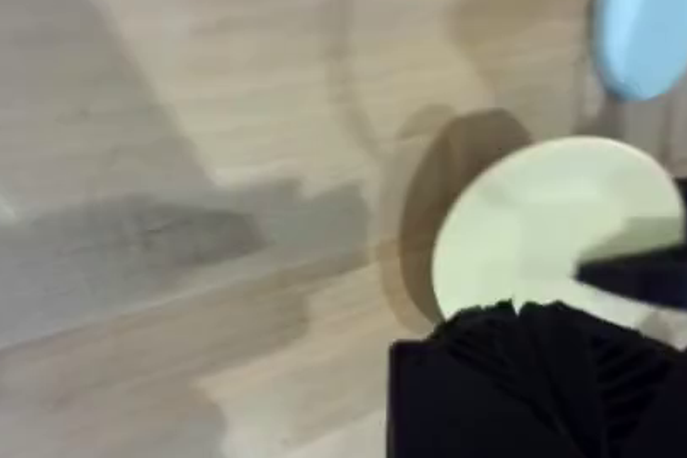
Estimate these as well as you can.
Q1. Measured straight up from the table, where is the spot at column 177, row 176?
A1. about 0 millimeters

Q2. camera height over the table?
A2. about 205 millimeters

